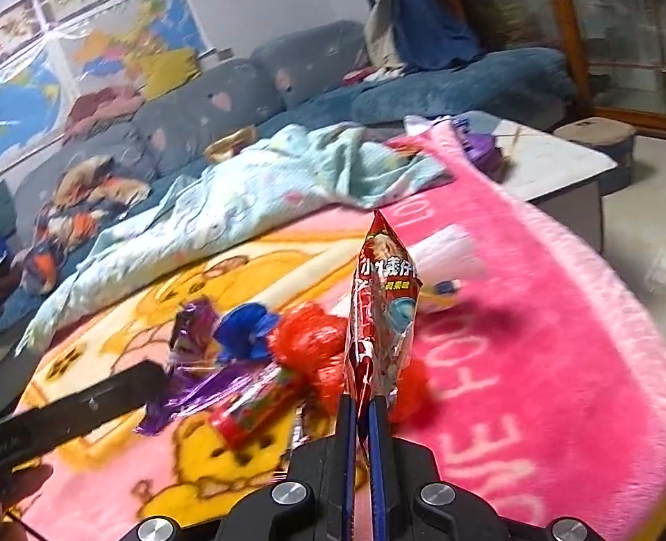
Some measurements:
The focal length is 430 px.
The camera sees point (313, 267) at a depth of 504 millimeters.
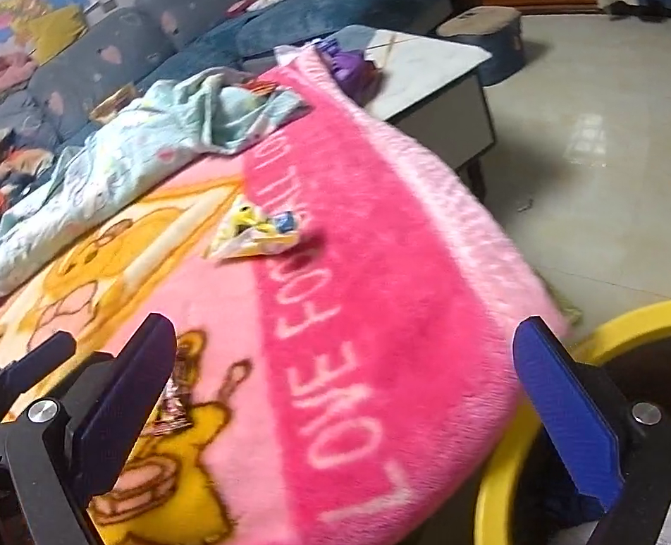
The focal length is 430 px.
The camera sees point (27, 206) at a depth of 707 millimeters.
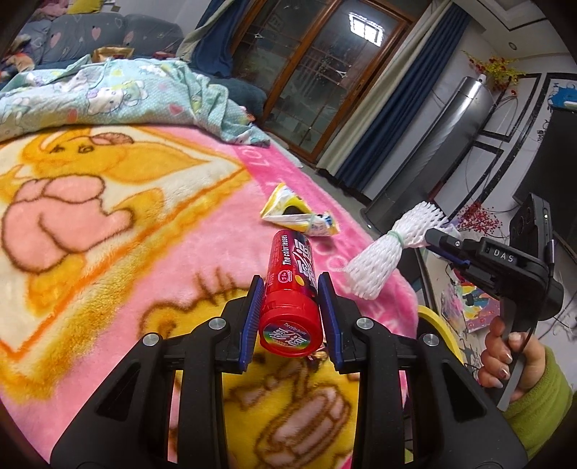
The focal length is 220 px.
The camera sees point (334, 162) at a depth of 2134 millimeters.
